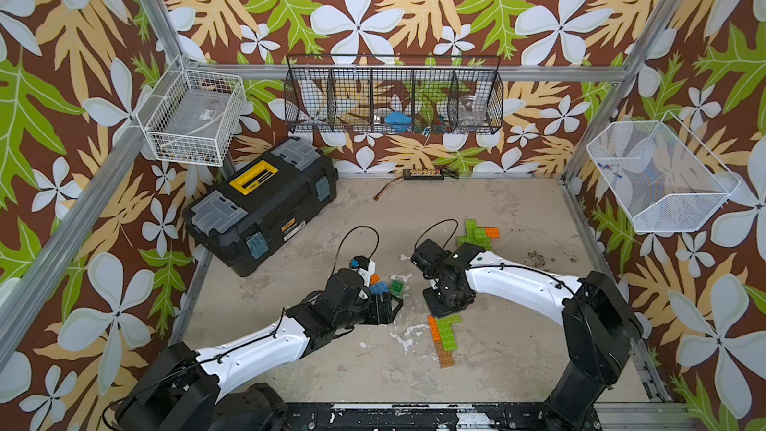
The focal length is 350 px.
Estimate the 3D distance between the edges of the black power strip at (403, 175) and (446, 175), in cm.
14.8
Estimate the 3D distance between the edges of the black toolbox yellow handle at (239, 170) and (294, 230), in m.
0.225
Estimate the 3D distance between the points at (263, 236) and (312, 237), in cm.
18.0
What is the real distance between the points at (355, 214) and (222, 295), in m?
0.453
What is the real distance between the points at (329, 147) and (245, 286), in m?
0.513
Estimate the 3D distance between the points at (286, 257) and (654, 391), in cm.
98.6
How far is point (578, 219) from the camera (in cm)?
115.3
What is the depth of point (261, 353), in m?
0.516
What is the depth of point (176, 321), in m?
0.950
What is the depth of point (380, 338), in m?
0.882
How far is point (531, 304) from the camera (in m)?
0.541
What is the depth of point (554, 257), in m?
1.032
